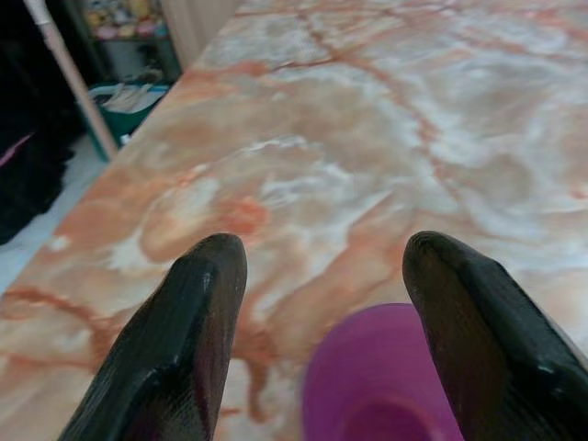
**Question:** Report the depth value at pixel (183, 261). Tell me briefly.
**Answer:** Around 7.7 centimeters.

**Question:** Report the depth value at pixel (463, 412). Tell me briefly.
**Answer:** Around 7.5 centimeters.

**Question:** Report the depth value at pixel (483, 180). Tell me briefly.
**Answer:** Around 31.0 centimeters.

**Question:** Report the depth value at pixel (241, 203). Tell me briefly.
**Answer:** Around 31.6 centimeters.

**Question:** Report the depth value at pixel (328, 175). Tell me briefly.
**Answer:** Around 33.2 centimeters.

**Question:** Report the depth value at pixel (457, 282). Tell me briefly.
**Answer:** Around 7.6 centimeters.

